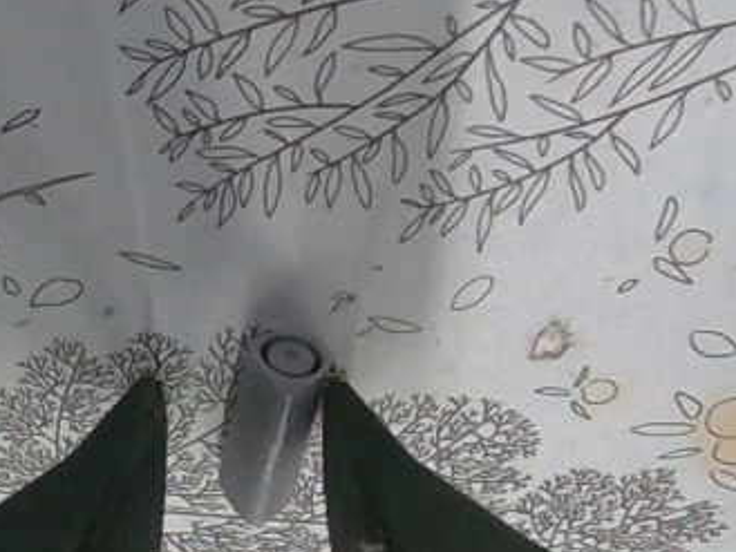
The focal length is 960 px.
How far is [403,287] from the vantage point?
13.9 cm

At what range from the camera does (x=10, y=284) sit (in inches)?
5.24

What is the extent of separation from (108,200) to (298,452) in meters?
0.052

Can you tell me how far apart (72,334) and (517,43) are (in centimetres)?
7.5

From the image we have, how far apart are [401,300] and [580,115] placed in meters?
0.036

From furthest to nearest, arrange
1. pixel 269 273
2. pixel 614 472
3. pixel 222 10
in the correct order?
pixel 614 472 → pixel 269 273 → pixel 222 10

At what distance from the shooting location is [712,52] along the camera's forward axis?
120 millimetres

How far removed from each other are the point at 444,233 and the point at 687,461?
0.065 meters

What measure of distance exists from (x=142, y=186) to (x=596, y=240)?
6.2cm

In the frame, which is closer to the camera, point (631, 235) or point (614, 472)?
point (631, 235)

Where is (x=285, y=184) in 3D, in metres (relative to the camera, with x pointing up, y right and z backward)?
(0.012, -0.011, -0.127)

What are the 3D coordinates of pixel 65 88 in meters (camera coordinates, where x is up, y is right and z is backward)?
(0.023, -0.038, -0.115)

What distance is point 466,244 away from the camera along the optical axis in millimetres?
135

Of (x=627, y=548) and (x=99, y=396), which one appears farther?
(x=627, y=548)

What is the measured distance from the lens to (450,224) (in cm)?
13.3

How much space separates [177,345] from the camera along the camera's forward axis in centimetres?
14.2

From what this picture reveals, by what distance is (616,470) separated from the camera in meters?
0.166

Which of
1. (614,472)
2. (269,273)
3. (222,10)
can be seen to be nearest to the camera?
(222,10)

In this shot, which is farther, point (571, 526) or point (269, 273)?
point (571, 526)

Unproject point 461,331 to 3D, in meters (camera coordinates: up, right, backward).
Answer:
(-0.008, 0.013, -0.145)

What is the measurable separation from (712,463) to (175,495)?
9.0 centimetres

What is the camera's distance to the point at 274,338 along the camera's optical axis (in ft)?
0.469

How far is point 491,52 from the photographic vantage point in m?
0.118
